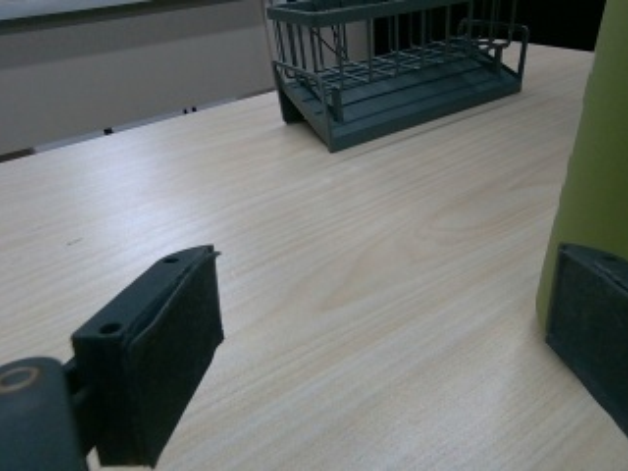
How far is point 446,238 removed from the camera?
24.3 cm

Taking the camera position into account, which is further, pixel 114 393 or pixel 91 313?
pixel 91 313

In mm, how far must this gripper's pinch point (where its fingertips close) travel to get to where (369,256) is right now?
127

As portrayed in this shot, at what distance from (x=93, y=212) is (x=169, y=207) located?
5.7 centimetres

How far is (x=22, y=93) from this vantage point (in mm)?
1343

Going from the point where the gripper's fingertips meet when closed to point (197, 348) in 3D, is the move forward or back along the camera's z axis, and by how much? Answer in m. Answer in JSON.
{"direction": "back", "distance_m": 0.022}

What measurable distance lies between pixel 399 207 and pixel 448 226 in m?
0.038

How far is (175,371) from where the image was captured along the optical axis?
0.080 m

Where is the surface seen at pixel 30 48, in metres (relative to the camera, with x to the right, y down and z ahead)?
(-0.817, -0.543, 1.303)

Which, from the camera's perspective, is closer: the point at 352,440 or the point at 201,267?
the point at 201,267

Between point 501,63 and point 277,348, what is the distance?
1.287ft

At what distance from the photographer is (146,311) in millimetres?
73

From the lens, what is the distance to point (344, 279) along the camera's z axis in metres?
0.225

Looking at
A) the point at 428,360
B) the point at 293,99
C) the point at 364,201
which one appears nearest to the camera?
the point at 428,360

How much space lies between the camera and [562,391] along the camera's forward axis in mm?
155

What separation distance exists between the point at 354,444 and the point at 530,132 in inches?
12.12

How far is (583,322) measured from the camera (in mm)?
79

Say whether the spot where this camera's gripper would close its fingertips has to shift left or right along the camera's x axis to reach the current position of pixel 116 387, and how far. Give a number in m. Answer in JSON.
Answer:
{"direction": "left", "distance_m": 0.049}

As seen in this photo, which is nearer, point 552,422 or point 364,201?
point 552,422

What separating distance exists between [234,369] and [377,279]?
0.084m

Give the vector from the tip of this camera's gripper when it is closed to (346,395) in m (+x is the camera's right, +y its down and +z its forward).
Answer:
(-0.007, 0.056, 0.057)

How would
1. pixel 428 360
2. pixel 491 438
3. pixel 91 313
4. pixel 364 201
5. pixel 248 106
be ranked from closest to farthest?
pixel 491 438, pixel 428 360, pixel 91 313, pixel 364 201, pixel 248 106

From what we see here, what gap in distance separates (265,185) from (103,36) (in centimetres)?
133.7

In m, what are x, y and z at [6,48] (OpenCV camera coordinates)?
(-0.865, -0.531, 1.280)

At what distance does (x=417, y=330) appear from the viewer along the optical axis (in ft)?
0.624

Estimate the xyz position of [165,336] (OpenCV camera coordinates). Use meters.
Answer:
(-0.026, 0.018, 0.077)

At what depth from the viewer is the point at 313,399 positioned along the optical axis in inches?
6.67
